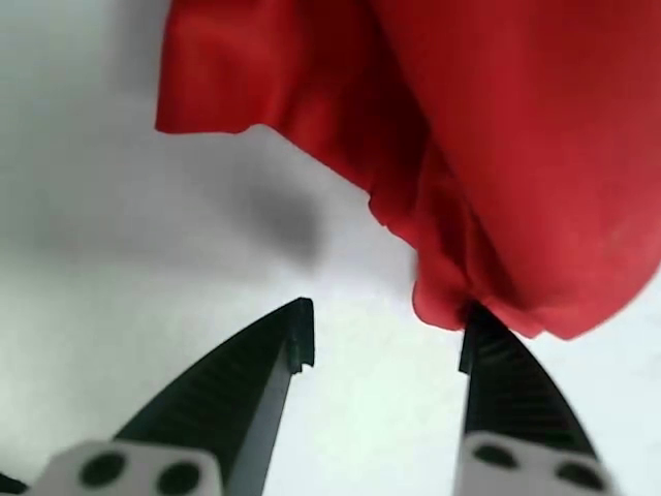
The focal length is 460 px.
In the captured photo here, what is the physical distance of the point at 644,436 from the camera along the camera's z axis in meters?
0.16

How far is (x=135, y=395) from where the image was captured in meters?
0.14

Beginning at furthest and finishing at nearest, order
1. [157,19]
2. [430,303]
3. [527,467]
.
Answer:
1. [430,303]
2. [157,19]
3. [527,467]

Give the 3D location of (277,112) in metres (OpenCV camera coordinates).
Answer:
(-0.016, -0.034, 0.115)

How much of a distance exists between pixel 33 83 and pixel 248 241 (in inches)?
2.49

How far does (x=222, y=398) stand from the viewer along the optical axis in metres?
0.09

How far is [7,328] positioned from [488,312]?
0.440 ft

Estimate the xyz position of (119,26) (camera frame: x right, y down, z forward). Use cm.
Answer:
(-5.1, -5.1, 10.8)

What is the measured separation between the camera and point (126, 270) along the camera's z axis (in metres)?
0.13

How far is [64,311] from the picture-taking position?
0.13m

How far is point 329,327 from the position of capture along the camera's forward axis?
139 millimetres

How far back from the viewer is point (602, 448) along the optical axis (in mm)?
162

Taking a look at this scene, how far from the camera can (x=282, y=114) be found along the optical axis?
4.52 inches

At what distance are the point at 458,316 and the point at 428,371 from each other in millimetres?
28

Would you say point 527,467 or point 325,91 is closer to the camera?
point 527,467

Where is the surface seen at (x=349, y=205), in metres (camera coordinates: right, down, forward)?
(0.002, -0.012, 0.126)

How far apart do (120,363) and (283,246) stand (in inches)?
2.41

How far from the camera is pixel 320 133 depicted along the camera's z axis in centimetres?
11.7

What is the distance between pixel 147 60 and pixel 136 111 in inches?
0.48

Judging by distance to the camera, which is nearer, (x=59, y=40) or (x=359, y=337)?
(x=59, y=40)

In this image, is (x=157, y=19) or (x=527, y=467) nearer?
(x=527, y=467)

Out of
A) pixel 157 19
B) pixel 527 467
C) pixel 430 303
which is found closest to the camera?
pixel 527 467
